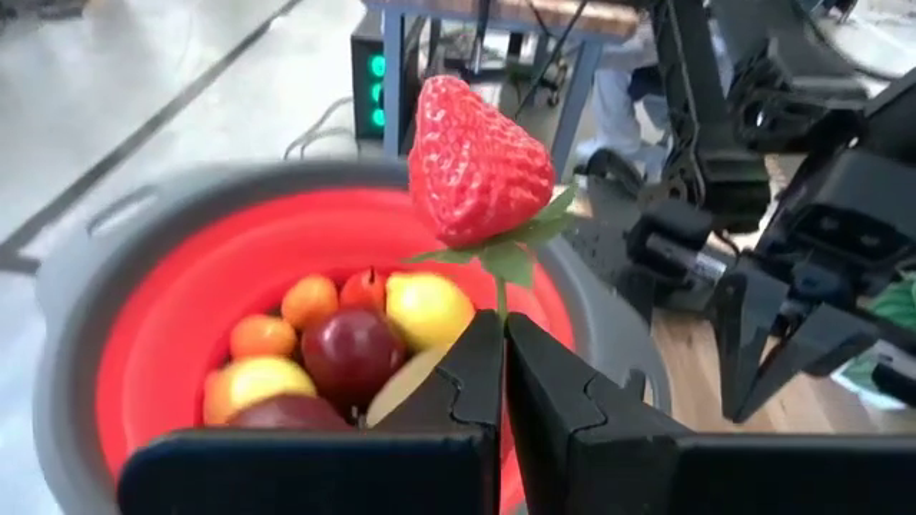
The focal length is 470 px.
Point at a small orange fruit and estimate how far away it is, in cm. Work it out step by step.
Location: (309, 299)
Opposite edges: (287, 320), (333, 283)
Size in pixels = sqrt((333 - 287)**2 + (320 - 283)**2) = 59 px
Real size ~ 2.8 cm
Distance = focal length * real size / size in pixels = 470 * 2.8 / 59 = 22.3 cm
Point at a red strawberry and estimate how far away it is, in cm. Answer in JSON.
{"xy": [481, 166], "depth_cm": 9.4}
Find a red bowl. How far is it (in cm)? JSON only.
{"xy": [332, 233], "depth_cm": 23.5}
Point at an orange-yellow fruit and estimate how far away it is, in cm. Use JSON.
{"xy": [259, 378], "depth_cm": 18.6}
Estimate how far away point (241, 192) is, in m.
0.212
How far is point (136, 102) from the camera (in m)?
2.167
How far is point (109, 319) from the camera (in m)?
0.164
